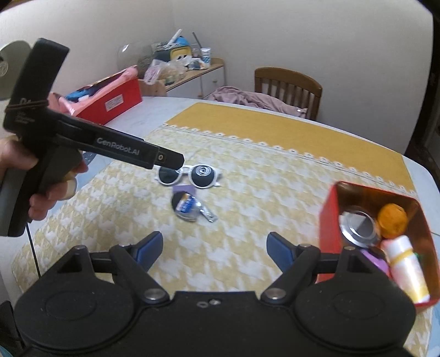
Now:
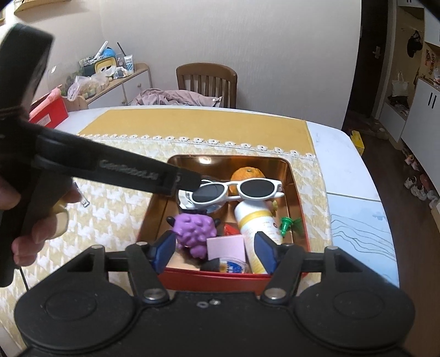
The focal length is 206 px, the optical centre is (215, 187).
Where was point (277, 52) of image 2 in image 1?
[357, 72]
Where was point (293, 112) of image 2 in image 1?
[363, 133]
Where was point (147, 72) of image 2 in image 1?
[223, 68]
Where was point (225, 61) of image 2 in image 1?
[306, 72]
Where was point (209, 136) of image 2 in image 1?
[332, 158]
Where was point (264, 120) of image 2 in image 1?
[371, 149]
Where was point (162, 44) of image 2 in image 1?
[241, 42]
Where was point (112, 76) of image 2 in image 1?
[187, 66]
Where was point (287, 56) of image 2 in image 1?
[366, 77]
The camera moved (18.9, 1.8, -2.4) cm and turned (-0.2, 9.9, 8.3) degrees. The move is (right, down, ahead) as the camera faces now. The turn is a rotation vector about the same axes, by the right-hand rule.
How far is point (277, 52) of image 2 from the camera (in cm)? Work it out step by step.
Match in image 1: (357, 72)
Lens distortion: too large to triangulate
Depth by eye ≈ 93.3 cm
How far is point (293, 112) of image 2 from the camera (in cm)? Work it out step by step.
Match in image 1: (363, 133)
Lens distortion: too large to triangulate
Depth by eye ≈ 116.4 cm
